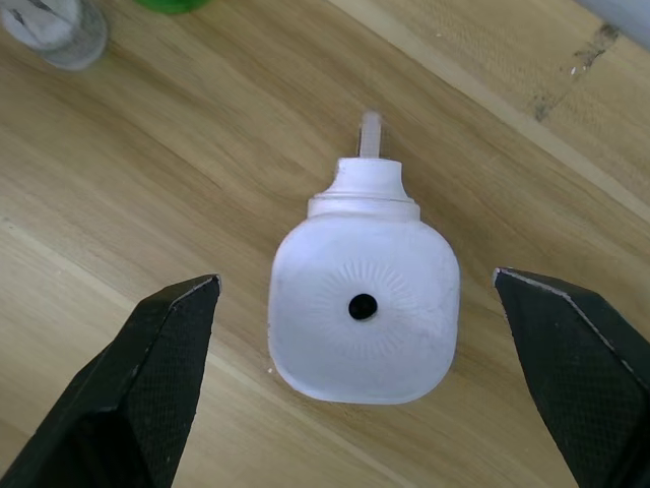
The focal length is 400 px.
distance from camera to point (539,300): 82 mm
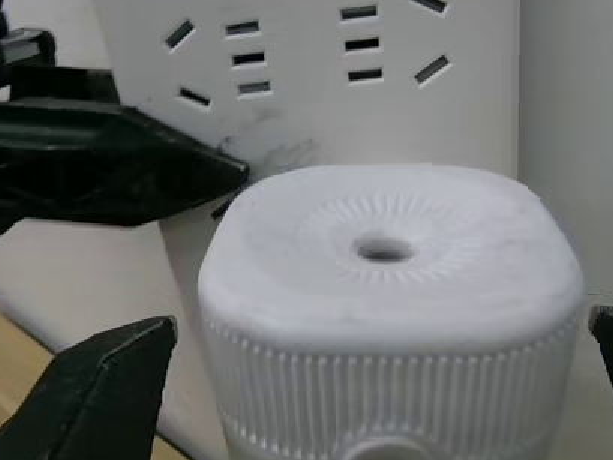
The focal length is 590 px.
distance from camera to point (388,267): 87 mm
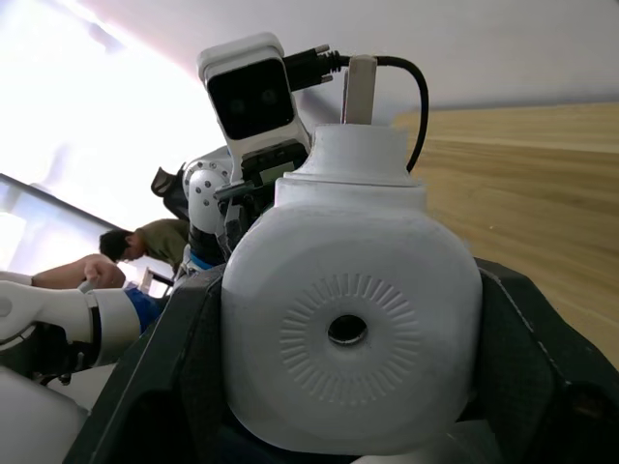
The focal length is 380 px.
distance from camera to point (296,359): 79 mm
